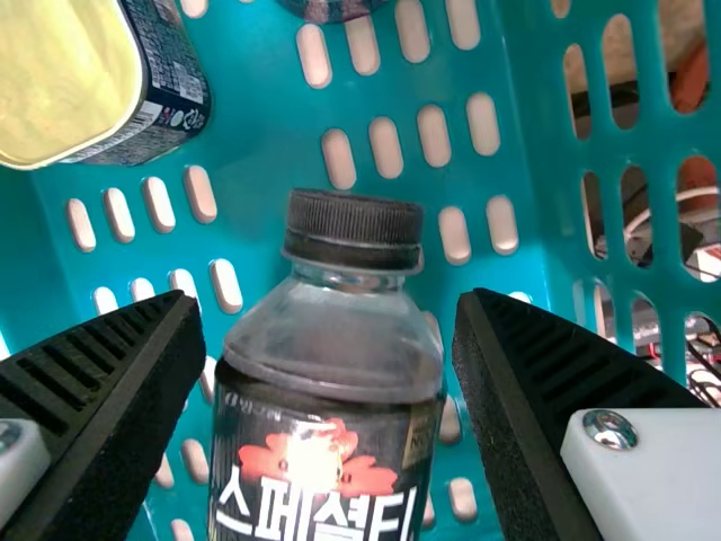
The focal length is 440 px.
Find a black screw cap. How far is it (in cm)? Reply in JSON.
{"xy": [355, 232], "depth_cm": 11.4}
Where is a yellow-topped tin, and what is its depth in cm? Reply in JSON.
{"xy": [68, 80], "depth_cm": 11.7}
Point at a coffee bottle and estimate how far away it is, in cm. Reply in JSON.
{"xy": [327, 440], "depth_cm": 10.6}
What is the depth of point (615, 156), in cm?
11.1
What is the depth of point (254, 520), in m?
0.11
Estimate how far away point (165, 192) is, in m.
0.17
